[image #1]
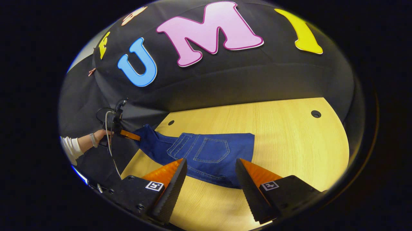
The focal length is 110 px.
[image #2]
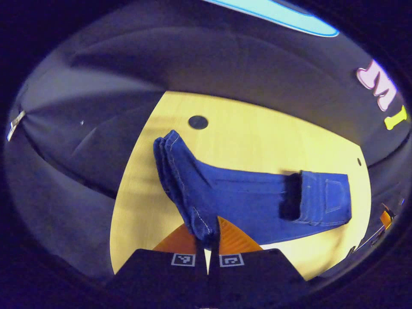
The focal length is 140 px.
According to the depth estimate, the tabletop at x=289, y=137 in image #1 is 267 millimeters from the camera.
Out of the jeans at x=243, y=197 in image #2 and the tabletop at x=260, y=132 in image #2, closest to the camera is the jeans.
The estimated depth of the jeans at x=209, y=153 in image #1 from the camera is 348 millimeters.
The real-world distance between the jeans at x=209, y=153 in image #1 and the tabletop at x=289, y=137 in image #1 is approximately 300 millimeters.
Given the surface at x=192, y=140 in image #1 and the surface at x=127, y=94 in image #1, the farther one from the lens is the surface at x=127, y=94 in image #1.
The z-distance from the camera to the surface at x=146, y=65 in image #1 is 422 millimeters.
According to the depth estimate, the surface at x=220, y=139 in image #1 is 379 millimeters from the camera.
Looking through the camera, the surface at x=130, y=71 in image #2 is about 279 millimeters away.
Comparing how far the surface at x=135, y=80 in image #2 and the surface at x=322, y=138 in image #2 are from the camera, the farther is the surface at x=322, y=138 in image #2.
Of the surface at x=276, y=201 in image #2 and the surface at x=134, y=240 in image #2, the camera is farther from the surface at x=276, y=201 in image #2.
